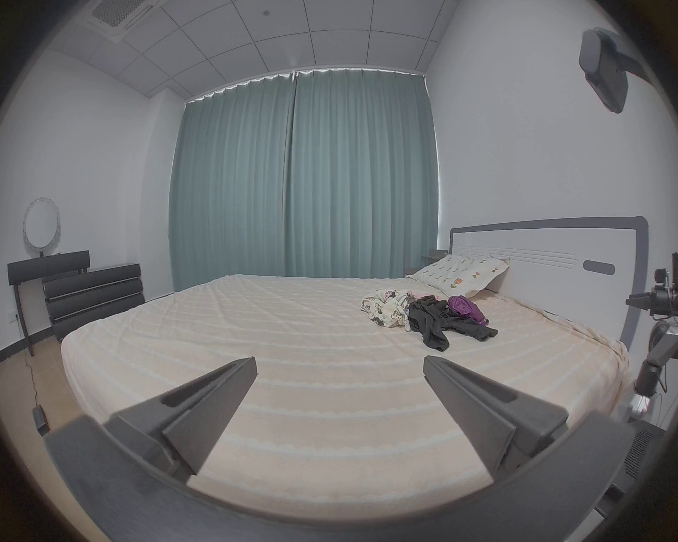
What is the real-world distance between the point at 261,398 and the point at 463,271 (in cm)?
116.5

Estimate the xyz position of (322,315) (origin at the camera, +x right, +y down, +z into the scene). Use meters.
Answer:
(-0.063, 0.183, 0.734)

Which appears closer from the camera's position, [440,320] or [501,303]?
[440,320]

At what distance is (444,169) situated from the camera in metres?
1.55

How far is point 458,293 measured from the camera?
88.7 cm

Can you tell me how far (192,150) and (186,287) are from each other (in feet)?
5.97

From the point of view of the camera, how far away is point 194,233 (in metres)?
1.89

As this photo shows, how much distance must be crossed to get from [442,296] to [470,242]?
2.000 ft

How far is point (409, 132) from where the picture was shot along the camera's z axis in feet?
5.38

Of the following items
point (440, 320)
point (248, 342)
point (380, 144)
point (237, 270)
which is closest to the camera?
point (248, 342)

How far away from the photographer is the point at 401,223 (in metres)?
1.83

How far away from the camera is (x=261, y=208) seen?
1.83 m

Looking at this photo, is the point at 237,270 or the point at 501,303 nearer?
the point at 501,303

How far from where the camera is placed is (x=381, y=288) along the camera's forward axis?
3.915ft

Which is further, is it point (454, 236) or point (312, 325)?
point (454, 236)

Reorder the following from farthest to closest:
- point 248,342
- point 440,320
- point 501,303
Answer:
point 501,303 > point 440,320 > point 248,342

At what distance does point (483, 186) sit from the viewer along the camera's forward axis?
1.02 m

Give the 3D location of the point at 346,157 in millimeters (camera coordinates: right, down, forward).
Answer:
(90, -1185, 1726)

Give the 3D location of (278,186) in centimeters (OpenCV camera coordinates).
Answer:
(-63.0, -89.6, 178.5)

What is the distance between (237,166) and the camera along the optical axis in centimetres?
175.6

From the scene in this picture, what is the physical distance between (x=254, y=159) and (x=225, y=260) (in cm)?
119.9

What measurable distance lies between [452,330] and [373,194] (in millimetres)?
1565

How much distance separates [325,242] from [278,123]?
1.49 m
